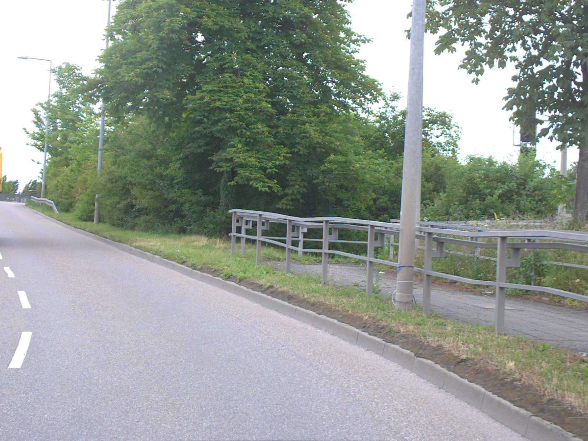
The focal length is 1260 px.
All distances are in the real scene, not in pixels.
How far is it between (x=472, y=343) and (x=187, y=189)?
27.9m

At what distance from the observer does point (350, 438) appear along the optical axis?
26.8 feet

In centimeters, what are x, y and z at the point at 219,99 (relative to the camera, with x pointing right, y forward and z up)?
(-198, 3332, 320)

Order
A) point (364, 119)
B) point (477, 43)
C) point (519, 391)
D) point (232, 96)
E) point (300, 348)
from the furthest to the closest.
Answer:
point (364, 119) > point (232, 96) > point (477, 43) > point (300, 348) > point (519, 391)

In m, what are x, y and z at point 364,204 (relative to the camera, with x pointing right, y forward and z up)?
(2.10, 37.77, 0.46)

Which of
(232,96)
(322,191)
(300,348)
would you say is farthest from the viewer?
(322,191)

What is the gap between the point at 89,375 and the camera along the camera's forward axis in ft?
35.8

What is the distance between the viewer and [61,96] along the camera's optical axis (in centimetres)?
7934

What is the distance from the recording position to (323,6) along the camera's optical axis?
35389 mm

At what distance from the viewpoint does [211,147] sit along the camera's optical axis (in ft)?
114

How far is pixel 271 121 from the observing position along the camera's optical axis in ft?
114

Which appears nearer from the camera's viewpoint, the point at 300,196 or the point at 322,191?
the point at 300,196

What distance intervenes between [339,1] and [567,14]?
1444cm

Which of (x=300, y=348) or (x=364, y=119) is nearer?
(x=300, y=348)

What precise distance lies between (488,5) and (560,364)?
46.9ft

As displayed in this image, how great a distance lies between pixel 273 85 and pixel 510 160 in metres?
10.0

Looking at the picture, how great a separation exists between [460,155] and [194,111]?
880cm

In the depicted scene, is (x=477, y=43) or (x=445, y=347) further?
(x=477, y=43)

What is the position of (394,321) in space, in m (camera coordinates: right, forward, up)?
(1.08, 13.48, -1.07)

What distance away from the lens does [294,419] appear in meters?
8.92

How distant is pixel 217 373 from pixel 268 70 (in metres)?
23.8

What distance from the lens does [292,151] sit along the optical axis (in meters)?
33.6

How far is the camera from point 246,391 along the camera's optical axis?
1013 centimetres
